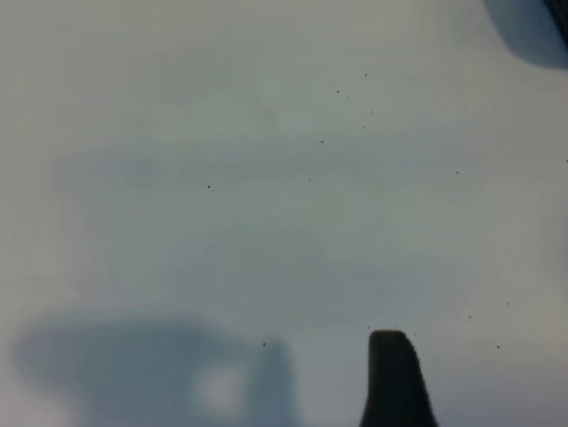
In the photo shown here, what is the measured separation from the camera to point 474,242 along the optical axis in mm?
324

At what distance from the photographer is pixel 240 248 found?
31.8cm

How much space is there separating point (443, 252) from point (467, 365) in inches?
2.63

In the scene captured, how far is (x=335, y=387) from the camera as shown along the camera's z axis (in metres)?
0.291

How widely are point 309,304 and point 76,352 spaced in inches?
5.30

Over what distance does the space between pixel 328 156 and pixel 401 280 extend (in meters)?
0.093

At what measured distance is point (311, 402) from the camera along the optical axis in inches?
11.33

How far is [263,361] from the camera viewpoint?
29.4 centimetres

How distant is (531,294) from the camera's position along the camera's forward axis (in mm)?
314

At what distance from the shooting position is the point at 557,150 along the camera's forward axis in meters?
0.351

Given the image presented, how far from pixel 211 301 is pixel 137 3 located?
0.235 metres

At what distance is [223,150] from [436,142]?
145 mm

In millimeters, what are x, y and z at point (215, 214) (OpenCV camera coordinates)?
(-43, 1, 325)

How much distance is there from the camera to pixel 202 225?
0.322m

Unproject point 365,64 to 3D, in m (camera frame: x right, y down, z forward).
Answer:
(0.060, -0.109, 0.372)

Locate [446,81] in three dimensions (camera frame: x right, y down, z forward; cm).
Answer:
(11.7, -9.6, 36.9)

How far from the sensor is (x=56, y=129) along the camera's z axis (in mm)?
344

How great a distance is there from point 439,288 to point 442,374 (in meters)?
0.049
